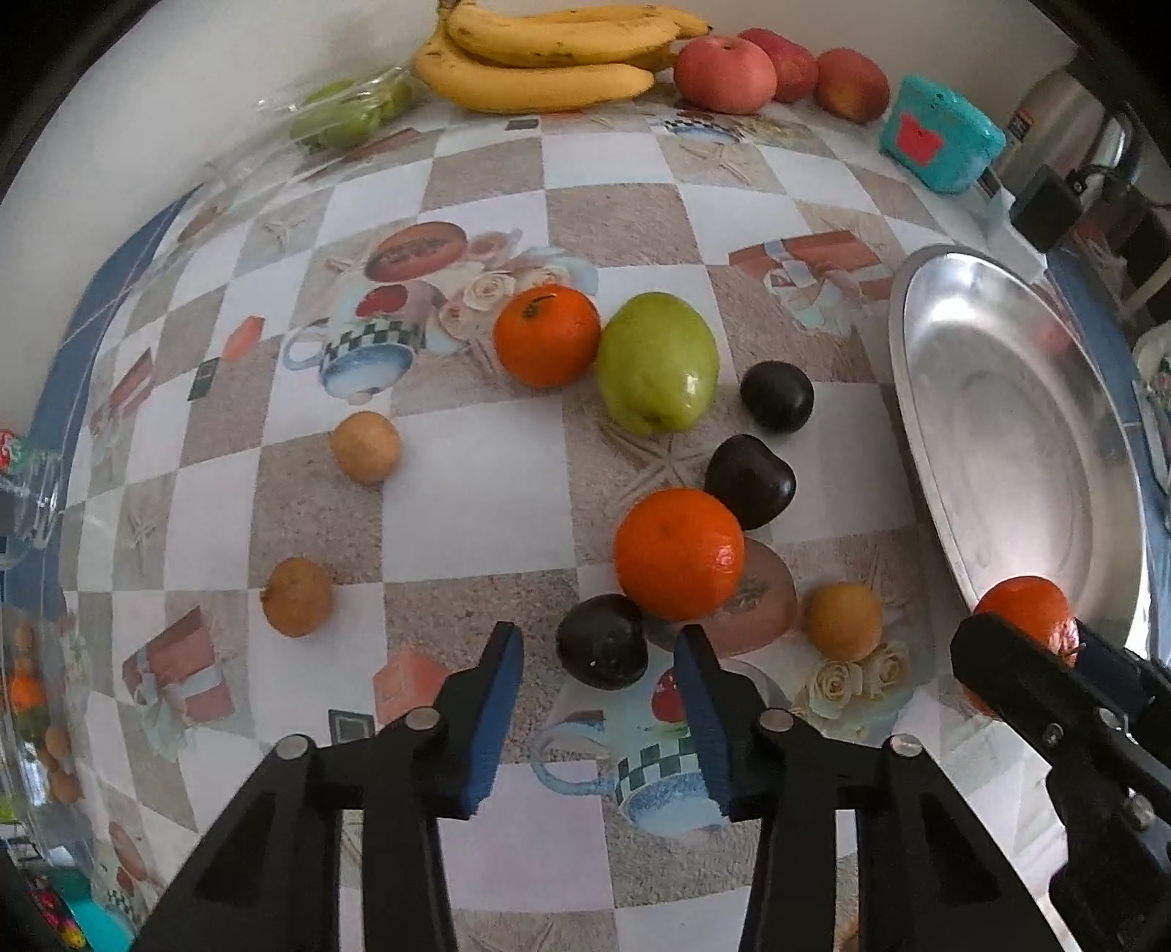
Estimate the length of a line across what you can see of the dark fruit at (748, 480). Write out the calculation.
Actual size ≈ 2.7 cm
Opposite edges: (717, 448), (780, 512)
Size in pixels = √((780 - 717)² + (512 - 448)²) = 90 px
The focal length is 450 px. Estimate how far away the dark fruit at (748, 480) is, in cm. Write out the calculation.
Distance = focal length × actual size / size in pixels = 450 × 2.7 / 90 = 13.5 cm
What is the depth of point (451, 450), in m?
0.15
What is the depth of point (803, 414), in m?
0.14
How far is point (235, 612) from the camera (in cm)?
13.7
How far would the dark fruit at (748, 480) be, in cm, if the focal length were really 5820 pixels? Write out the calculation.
Distance = focal length × actual size / size in pixels = 5820 × 2.7 / 90 = 174.6 cm
